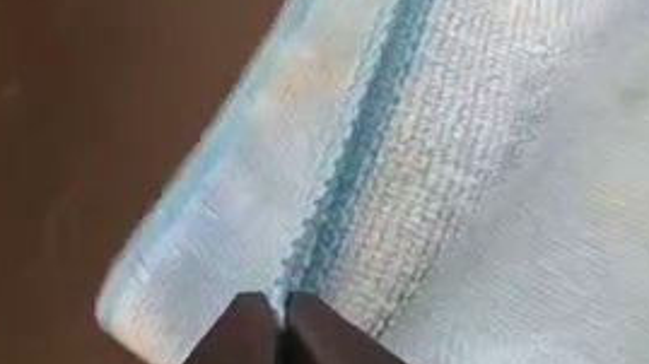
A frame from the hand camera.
Input: For this image, is the camera closer to the spot at pixel [587, 350] or not, when compared with the spot at pixel [302, 15]? Format: JSON
Output: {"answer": true}
Input: Checking: how far is the spot at pixel [587, 350] from the spot at pixel [302, 15], in mm? Format: JSON
Output: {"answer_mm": 105}
Input: Camera-to-spot at pixel [25, 107] range, in mm? Format: JSON
Output: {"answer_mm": 203}
Input: What's the spatial distance between the spot at pixel [203, 109] and the spot at pixel [158, 49], in mm? Format: JSON
Output: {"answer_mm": 25}
Input: Depth to the spot at pixel [158, 49], please. In mm, please. Format: JSON
Output: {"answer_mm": 208}
Input: What's the depth to the spot at pixel [203, 109], in mm? Format: JSON
Output: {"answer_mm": 197}
Input: At what distance from the camera does the spot at pixel [18, 100] appear, in mm? Format: JSON
Output: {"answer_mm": 205}
Input: From where this photo was taken, how far away is the spot at pixel [143, 172], in mm? Format: JSON
Output: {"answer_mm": 190}
